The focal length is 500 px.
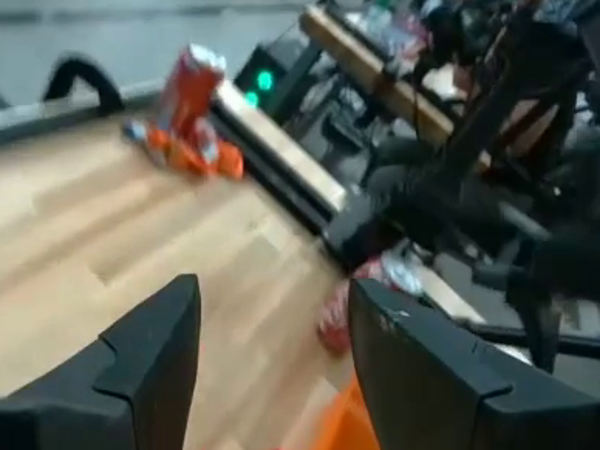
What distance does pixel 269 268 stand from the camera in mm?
633

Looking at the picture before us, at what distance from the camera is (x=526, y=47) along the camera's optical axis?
2.064ft

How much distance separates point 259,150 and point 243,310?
311 mm

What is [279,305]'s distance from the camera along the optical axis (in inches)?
23.50

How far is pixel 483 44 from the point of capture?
1686 mm

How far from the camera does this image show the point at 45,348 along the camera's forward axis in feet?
1.264

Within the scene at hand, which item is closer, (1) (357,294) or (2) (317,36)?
(1) (357,294)

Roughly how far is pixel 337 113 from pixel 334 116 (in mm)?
46

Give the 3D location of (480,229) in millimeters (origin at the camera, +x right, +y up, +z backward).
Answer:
(228, -6, -678)

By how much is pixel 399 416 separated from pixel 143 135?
0.605m

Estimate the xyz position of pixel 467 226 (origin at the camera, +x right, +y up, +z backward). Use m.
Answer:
(0.211, -0.002, -0.672)

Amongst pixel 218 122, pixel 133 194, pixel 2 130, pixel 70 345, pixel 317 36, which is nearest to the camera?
pixel 70 345

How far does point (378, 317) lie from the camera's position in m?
0.090

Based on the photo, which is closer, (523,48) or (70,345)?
(70,345)

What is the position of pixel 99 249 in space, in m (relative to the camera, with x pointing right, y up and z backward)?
(-0.201, -0.025, -0.483)

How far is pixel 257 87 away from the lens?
2271 mm

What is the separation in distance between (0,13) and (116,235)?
84.79 inches

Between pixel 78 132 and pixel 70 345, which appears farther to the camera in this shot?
pixel 78 132

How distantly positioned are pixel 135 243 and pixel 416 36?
5.262ft

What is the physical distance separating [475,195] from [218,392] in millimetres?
410

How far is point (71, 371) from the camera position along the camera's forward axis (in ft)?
0.201

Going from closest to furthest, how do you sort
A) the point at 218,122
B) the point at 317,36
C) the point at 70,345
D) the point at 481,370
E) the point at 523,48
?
the point at 481,370 < the point at 70,345 < the point at 523,48 < the point at 218,122 < the point at 317,36

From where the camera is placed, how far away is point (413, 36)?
1.842 meters
